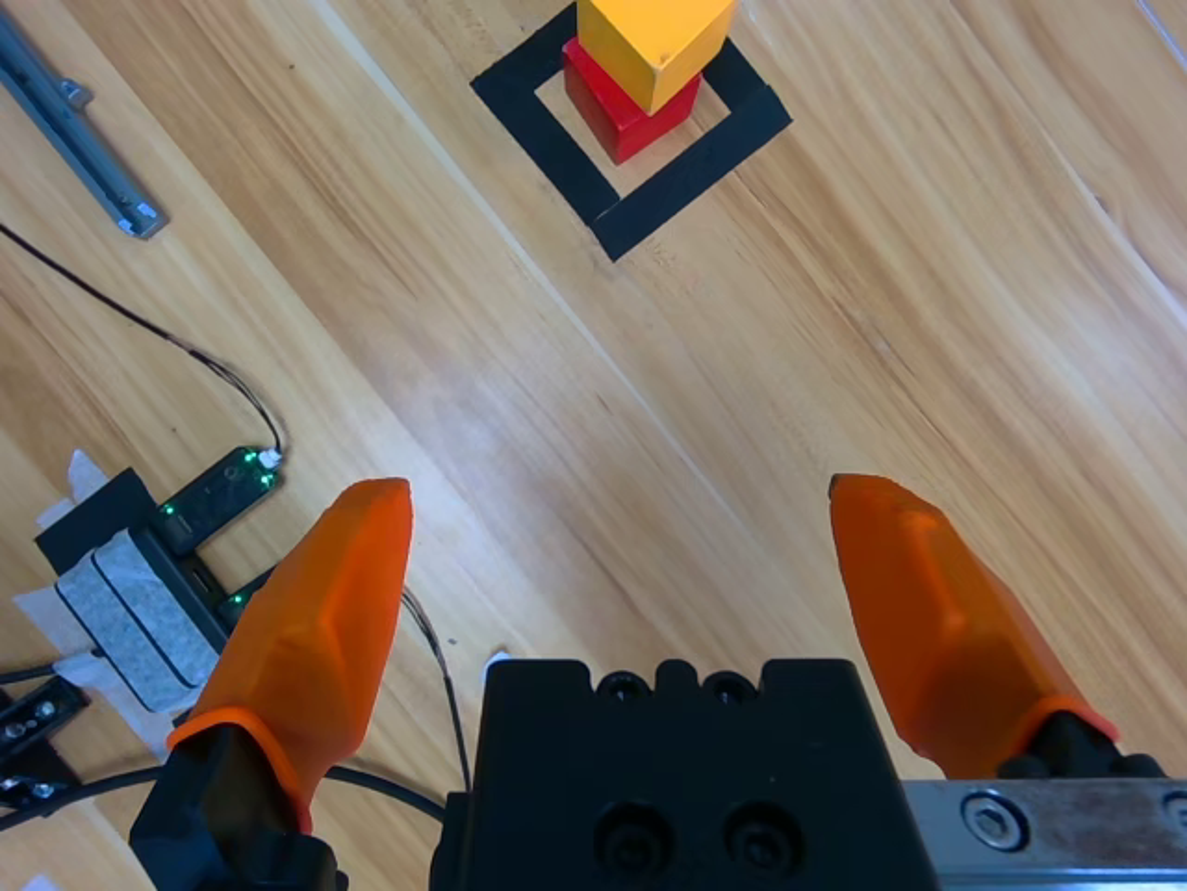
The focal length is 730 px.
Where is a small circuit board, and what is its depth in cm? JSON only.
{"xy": [195, 503], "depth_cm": 31.6}
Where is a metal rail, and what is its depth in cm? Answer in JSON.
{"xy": [75, 130], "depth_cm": 30.5}
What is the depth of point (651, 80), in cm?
25.3
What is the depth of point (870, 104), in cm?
32.3
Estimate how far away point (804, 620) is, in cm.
33.6
